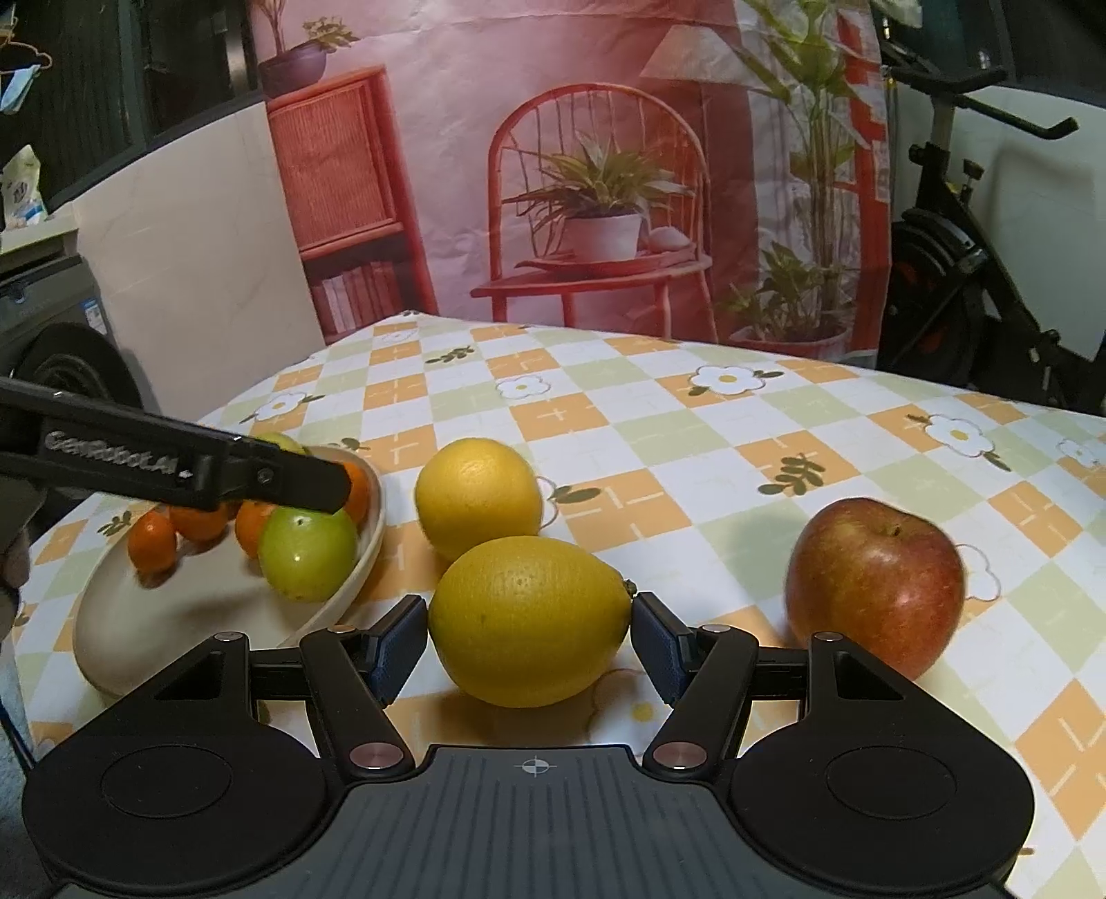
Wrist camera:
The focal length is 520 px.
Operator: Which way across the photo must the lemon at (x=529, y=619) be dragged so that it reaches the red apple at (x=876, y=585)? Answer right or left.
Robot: right
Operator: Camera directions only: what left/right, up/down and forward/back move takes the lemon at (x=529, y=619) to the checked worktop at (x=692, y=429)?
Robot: 0.100 meters right, 0.066 meters up, 0.186 meters forward
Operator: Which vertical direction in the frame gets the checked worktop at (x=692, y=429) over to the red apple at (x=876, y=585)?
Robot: down
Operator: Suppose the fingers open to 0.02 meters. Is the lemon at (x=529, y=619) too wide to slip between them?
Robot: yes
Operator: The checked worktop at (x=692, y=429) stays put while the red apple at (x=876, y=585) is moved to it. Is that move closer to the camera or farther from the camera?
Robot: farther
